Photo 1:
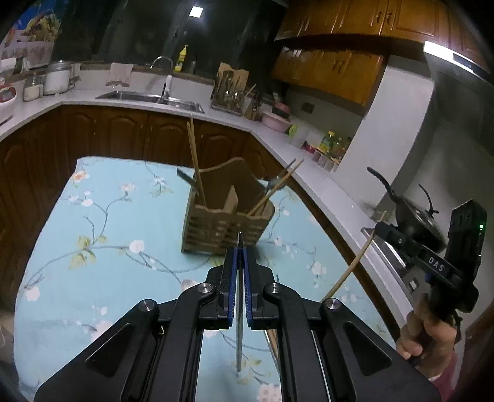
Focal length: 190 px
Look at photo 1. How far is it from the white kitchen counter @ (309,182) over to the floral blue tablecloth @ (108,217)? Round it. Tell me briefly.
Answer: Around 0.75 metres.
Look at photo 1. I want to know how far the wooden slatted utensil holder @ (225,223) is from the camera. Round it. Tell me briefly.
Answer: Around 0.33 metres.
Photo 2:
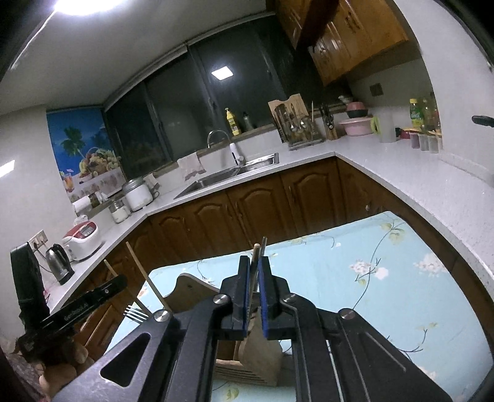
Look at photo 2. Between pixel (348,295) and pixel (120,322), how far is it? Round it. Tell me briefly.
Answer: Roughly 1.25 metres.
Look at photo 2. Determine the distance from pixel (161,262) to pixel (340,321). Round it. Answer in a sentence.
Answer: I'd say 1.58 metres.
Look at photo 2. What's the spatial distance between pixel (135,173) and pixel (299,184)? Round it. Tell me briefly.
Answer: Approximately 1.93 metres.
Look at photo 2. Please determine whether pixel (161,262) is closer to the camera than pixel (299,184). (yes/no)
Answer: No
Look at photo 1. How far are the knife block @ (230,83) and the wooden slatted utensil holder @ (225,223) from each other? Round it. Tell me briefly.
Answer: Best guess: 1.46 metres.
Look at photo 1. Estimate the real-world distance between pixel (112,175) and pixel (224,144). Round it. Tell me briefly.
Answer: Approximately 0.99 metres.
